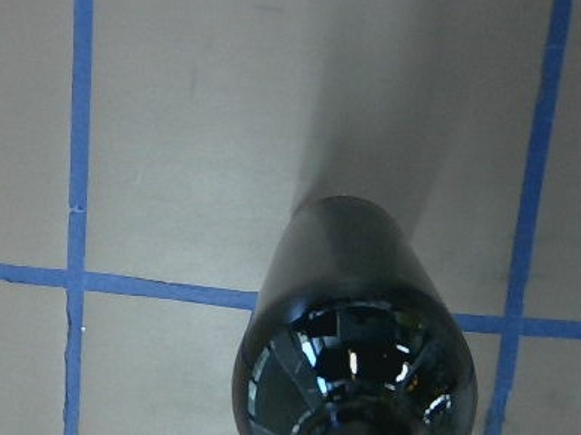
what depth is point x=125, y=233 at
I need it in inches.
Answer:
15.0 in
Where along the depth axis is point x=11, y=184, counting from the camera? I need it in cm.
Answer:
38.1 cm
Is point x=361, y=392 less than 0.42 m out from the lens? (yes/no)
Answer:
Yes
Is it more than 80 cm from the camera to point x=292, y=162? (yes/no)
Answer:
No
